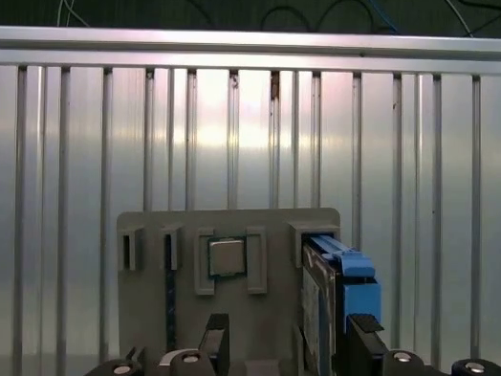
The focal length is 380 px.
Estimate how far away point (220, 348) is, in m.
0.12
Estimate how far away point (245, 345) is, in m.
0.35
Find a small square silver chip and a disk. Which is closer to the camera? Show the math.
Small square silver chip: pixel (228, 256), depth ≈ 34.4 cm
Disk: pixel (342, 286), depth ≈ 20.6 cm
Compare the depths: 20.6 < 34.4
Answer: disk
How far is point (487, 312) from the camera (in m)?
0.37
